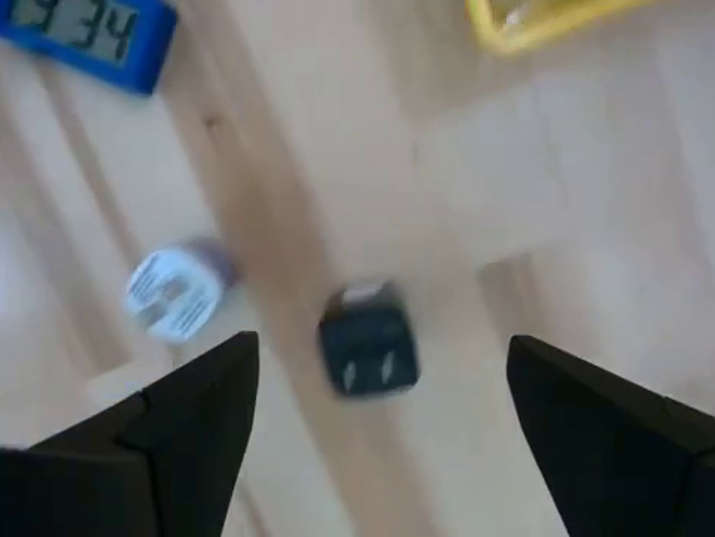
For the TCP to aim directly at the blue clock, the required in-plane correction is 10.4 cm left and 7.4 cm up.
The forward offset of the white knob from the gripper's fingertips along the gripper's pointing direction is 5.8 cm.
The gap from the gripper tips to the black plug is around 5.3 cm.
